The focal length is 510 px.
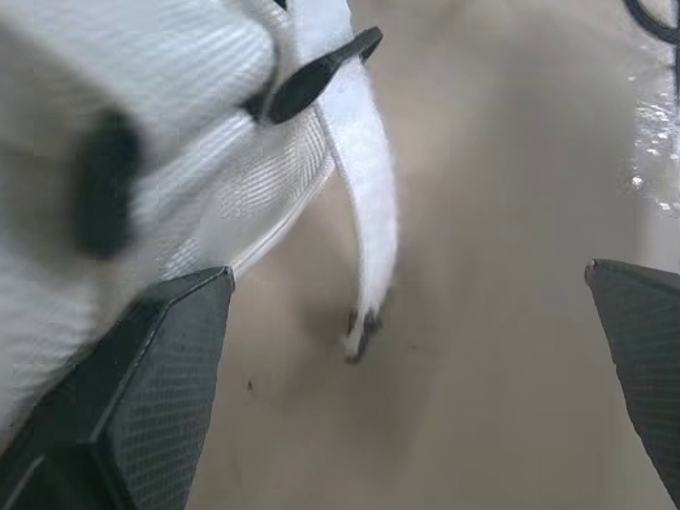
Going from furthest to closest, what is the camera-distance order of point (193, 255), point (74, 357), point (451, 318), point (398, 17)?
point (398, 17)
point (451, 318)
point (193, 255)
point (74, 357)

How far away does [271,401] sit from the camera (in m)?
0.12

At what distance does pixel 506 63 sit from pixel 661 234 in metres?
0.11

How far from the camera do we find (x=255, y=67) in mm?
77

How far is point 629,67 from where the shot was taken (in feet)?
0.93

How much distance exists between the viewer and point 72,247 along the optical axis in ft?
0.22

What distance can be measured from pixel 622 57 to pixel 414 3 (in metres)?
0.13

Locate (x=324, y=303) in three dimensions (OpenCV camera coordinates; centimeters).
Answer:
(-0.4, 1.3, 14.1)

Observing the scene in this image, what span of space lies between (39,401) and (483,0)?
0.28 meters

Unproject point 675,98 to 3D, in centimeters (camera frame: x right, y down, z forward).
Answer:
(19.3, -9.0, 28.2)

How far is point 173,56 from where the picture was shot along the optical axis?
0.218 feet

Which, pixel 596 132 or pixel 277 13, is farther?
pixel 596 132

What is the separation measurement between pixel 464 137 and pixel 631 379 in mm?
141

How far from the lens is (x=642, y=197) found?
0.734 ft

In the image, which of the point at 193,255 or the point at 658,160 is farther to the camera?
the point at 658,160

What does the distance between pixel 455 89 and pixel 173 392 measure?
19.3cm

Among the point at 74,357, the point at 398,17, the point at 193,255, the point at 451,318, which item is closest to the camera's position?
the point at 74,357

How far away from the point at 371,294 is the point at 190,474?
0.209 ft

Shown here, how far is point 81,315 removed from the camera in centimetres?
6.9

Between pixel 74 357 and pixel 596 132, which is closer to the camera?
pixel 74 357

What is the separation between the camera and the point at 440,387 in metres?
0.14

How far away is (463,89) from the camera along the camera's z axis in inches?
8.91

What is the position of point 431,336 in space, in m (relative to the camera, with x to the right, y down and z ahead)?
(0.026, 0.023, 0.146)
